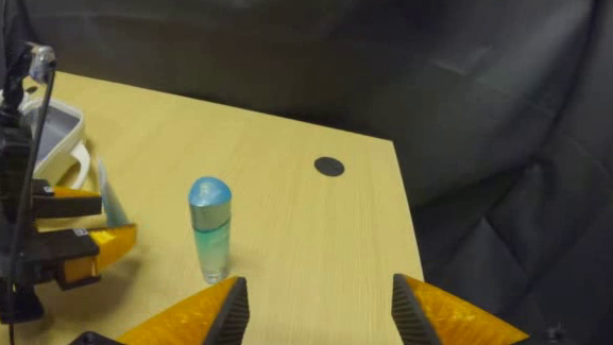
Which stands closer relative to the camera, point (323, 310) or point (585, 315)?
point (323, 310)

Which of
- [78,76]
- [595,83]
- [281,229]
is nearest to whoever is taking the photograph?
[281,229]

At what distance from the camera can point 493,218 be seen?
960 mm

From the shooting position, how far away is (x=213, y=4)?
59.3 centimetres

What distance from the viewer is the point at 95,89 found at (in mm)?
719

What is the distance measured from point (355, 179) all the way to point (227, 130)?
271 mm

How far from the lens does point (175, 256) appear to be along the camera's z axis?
0.41 metres

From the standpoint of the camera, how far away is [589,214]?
65.6 centimetres

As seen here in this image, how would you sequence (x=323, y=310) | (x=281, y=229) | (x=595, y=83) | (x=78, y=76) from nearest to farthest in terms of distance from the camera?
(x=323, y=310), (x=281, y=229), (x=595, y=83), (x=78, y=76)

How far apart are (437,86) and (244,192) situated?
0.47 meters

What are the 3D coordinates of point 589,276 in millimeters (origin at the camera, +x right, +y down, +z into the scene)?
(728, 311, 640)

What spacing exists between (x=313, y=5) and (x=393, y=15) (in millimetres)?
151

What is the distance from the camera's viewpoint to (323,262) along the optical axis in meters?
0.45

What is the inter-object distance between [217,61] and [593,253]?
1043 mm

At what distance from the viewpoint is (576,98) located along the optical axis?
66.4 cm

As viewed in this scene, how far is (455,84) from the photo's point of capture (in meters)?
0.68

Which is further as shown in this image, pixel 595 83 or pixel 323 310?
pixel 595 83

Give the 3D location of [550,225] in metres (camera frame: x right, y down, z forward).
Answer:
(0.666, 0.168, 0.774)

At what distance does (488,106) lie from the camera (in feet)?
2.36

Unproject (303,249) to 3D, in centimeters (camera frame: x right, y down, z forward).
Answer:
(-0.4, 11.8, 46.2)

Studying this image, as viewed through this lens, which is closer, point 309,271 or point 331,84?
point 309,271

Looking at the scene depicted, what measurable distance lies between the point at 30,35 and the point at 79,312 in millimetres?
919

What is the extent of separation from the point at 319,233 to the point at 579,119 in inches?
28.61
